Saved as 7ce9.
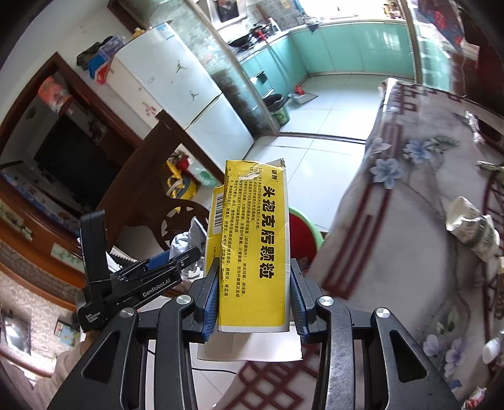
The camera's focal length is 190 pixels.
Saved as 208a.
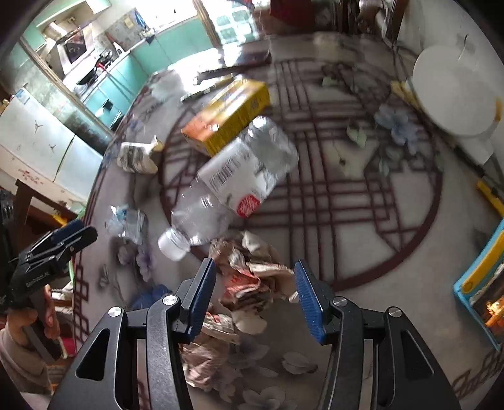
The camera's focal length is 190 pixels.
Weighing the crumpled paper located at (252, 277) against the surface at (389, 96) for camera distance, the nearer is the crumpled paper located at (252, 277).
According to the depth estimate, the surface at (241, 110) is 23.4 centimetres from the camera.
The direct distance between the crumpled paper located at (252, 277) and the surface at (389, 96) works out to 34.8 centimetres.
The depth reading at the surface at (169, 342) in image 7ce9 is 5.3 centimetres.
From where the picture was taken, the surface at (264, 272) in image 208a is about 14.1 centimetres away.
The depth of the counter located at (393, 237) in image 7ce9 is 21.1 centimetres.
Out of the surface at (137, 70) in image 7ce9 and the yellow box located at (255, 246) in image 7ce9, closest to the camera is the yellow box located at (255, 246) in image 7ce9.
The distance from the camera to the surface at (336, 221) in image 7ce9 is 27.7 centimetres.
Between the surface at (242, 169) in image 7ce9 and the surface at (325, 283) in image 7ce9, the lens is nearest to the surface at (242, 169) in image 7ce9.
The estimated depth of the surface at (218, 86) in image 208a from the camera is 32.7 centimetres.
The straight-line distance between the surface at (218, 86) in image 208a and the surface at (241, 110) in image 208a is 15.8 centimetres.
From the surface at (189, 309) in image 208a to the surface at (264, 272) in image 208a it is 7.8 centimetres.
